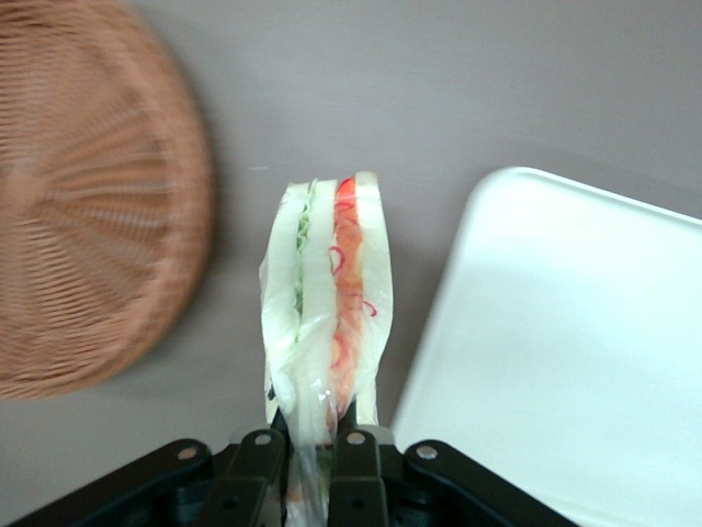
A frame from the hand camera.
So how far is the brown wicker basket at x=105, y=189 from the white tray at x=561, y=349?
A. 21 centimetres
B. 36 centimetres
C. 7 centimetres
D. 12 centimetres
B
